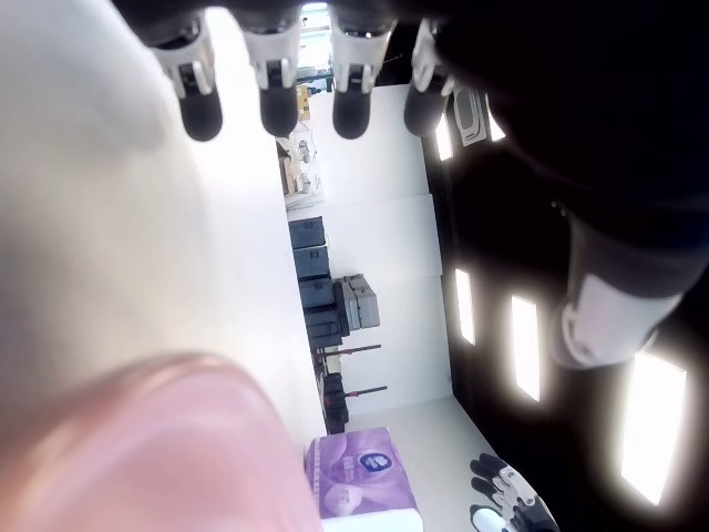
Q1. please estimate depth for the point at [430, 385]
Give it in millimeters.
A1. It's about 3584 millimeters away.

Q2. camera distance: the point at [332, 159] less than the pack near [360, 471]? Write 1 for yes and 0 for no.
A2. 0

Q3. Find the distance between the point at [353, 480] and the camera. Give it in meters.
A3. The depth is 0.252 meters.

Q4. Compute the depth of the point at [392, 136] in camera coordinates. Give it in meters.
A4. 3.416 meters from the camera.

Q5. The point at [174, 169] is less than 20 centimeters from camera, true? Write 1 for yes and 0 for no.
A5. 1

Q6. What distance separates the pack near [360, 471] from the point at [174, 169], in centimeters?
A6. Around 21.1 centimeters, point to point.

